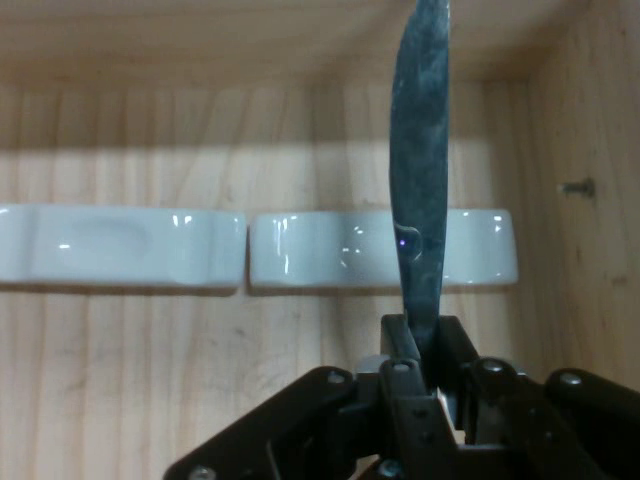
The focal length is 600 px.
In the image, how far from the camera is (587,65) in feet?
0.772

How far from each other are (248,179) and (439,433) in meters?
0.189

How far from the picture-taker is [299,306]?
263 mm

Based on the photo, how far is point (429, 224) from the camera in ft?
0.572

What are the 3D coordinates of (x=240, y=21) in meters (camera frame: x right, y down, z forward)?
(-0.031, -0.085, 0.236)

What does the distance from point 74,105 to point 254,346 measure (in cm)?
14.0

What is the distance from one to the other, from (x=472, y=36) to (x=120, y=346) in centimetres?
19.7

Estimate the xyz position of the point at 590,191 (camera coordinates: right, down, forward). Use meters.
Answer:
(0.104, -0.018, 0.235)

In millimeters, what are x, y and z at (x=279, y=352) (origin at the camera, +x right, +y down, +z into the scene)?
(-18, 48, 258)

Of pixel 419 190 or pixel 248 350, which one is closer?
pixel 419 190

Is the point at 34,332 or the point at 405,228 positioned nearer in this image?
the point at 405,228

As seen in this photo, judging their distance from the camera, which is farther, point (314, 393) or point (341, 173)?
point (341, 173)

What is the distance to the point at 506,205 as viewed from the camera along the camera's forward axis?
0.277 metres

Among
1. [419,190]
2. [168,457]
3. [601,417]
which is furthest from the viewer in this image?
[168,457]

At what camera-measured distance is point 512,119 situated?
0.288 m

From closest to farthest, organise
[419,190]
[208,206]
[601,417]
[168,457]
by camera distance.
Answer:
[601,417] < [419,190] < [168,457] < [208,206]

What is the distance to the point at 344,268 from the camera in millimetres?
257

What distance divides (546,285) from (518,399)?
0.527 ft

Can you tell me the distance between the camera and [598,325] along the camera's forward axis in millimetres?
232

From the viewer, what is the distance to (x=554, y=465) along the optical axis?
96mm

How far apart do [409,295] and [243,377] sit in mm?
106

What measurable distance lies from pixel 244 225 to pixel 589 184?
140 mm

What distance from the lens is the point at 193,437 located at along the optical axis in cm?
24.9
